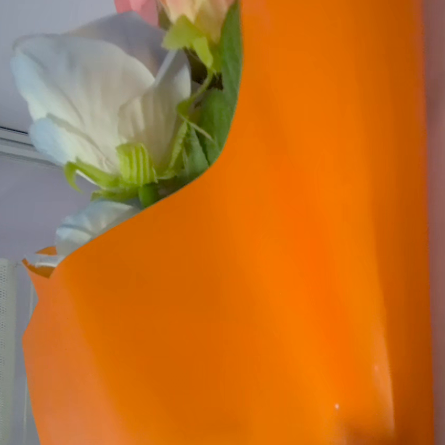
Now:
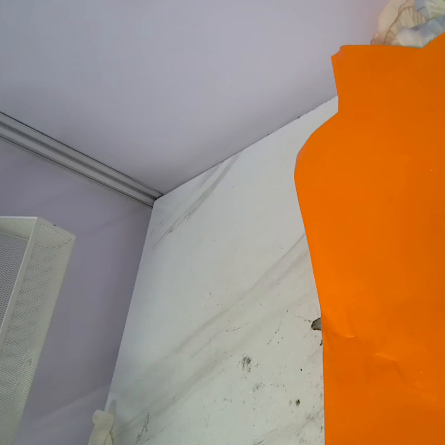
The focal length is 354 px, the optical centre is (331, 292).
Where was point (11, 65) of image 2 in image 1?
out of view
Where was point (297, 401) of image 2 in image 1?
out of view
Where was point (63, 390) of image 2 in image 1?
hidden
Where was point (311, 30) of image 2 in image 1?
out of view
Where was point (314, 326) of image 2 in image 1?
out of view
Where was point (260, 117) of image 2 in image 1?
hidden
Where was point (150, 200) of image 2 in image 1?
hidden
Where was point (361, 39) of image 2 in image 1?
out of view
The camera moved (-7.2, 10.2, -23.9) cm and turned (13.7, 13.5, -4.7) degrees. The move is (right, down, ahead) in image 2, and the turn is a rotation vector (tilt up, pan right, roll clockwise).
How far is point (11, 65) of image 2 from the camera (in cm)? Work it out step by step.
In image 1: out of view, so can't triangulate
Depth by eye ≈ 49.0 cm
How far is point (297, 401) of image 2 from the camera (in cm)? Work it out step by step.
In image 1: out of view, so can't triangulate
Depth by eye ≈ 35.2 cm
